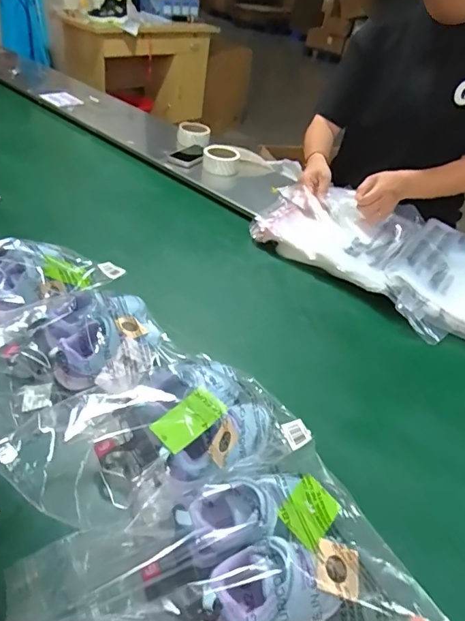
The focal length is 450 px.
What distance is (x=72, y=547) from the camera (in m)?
0.405

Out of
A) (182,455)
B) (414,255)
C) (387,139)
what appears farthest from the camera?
(387,139)

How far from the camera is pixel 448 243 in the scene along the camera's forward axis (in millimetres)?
900

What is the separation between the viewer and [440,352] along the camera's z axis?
0.750m

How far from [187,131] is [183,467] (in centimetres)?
103.3

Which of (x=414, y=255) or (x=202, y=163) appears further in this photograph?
(x=202, y=163)

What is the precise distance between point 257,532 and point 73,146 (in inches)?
45.93

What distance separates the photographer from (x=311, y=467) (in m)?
0.525

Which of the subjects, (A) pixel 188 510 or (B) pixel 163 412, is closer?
(A) pixel 188 510

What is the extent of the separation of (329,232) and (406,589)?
64.8cm

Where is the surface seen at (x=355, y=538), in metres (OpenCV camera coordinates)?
(0.125, 0.236, 0.460)

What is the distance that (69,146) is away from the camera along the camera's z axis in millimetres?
1239

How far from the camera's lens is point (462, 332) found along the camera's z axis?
770 millimetres

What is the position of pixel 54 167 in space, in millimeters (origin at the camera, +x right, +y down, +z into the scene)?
(-491, -390, 1208)

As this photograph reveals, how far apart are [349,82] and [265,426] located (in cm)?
96.7

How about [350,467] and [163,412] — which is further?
[350,467]

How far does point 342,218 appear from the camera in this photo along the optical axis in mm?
969

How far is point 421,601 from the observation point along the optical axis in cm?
41.7

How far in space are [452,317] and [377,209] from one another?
0.275 m

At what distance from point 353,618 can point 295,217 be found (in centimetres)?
74.6

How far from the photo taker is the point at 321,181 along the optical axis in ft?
3.152

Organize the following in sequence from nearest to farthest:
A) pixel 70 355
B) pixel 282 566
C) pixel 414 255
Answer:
1. pixel 282 566
2. pixel 70 355
3. pixel 414 255

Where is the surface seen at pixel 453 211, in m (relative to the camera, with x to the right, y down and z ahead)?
(0.543, -0.242, 1.151)
